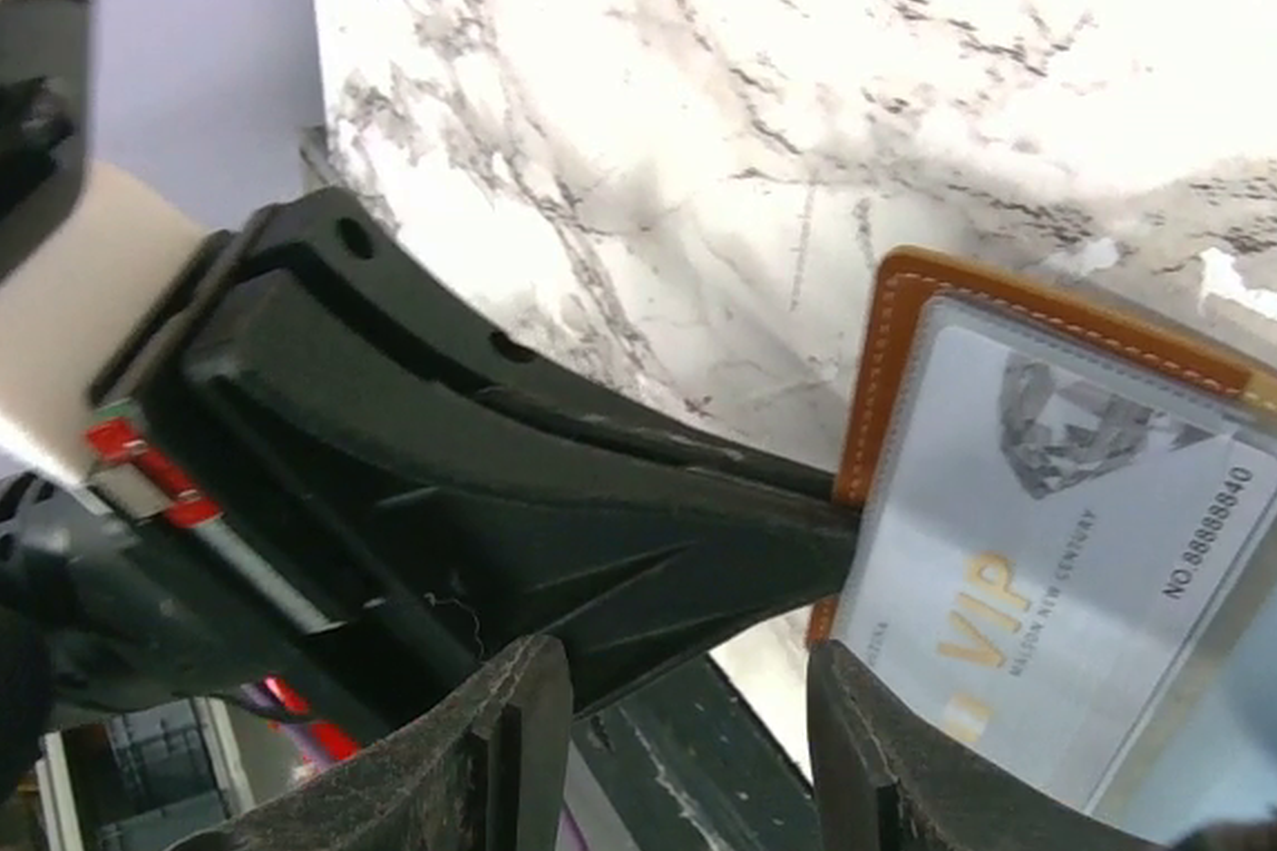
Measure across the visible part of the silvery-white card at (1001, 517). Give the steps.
Real size ≈ 5.7 cm
Edge pixels: (887, 448), (1194, 635)
Size in the image = √((1194 - 887)² + (635 - 448)²) = 359 px
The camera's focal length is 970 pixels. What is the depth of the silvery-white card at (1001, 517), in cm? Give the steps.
Distance = focal length × real size / size in the image = 970 × 5.7 / 359 = 15.4 cm
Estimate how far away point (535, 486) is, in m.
0.161
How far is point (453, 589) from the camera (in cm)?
17.7
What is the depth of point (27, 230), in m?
0.138
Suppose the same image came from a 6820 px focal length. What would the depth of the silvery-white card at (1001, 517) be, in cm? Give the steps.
Distance = focal length × real size / size in the image = 6820 × 5.7 / 359 = 108.3 cm
